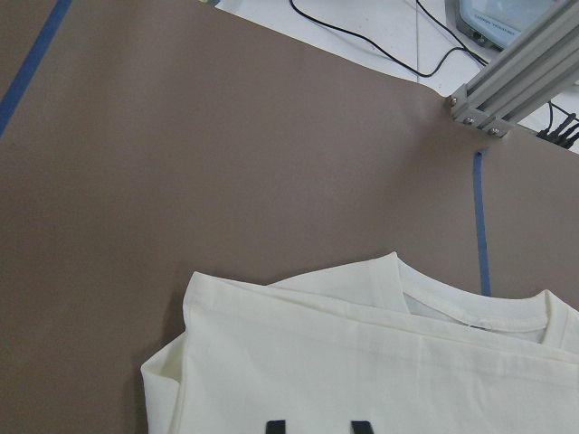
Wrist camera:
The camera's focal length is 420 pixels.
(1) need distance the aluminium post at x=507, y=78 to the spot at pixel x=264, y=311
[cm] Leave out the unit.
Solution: 30.3
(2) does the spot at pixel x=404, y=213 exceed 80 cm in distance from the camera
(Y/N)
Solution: N
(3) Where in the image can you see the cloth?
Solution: x=362, y=362
